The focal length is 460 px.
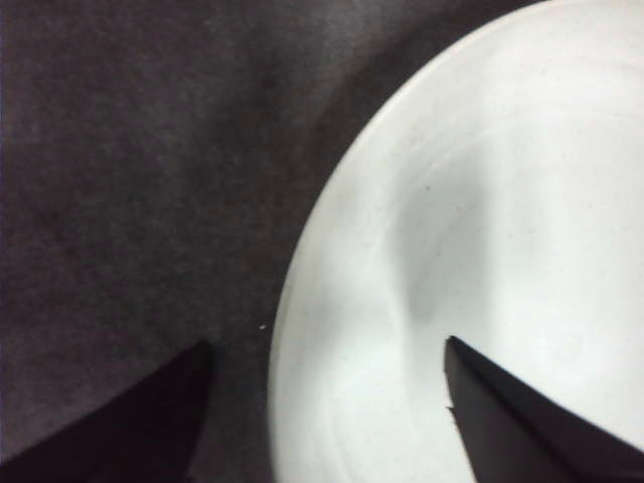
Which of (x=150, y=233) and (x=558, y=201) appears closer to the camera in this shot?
(x=150, y=233)

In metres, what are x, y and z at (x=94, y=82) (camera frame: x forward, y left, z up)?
(0.118, 0.060, 0.041)

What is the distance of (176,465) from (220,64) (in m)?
0.100

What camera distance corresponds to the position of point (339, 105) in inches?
5.17

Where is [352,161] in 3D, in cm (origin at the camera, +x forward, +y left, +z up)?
(10.8, -0.5, 1.9)

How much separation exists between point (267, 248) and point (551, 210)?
91mm

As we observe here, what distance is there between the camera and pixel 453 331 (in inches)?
5.63

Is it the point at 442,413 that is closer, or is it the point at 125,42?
the point at 125,42

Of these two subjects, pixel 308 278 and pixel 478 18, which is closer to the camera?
pixel 308 278

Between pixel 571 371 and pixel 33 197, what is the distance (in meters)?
0.169

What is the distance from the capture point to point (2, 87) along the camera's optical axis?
114 millimetres

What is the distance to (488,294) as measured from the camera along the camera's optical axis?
14.4 centimetres

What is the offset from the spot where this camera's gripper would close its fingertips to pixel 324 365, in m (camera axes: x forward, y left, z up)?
(0.002, 0.002, -0.004)

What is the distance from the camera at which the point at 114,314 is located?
123mm

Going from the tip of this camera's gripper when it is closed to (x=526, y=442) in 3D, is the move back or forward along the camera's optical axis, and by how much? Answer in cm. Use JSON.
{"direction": "back", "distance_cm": 4.4}

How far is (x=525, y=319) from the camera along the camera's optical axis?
0.485ft

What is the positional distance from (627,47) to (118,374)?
0.171 metres

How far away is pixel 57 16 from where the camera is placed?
0.115 metres

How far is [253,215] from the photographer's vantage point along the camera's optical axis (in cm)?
12.9

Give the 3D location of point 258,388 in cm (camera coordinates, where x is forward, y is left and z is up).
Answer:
(13.2, 2.1, -4.3)

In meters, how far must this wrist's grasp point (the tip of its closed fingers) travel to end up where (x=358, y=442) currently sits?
0.032

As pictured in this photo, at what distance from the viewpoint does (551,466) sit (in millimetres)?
72

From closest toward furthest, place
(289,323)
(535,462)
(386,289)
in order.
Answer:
1. (535,462)
2. (289,323)
3. (386,289)

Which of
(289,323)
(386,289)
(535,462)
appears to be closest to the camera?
(535,462)

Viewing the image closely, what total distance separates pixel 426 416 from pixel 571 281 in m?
0.064

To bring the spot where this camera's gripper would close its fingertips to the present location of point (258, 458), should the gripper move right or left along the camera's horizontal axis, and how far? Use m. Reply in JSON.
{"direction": "left", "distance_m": 0.022}
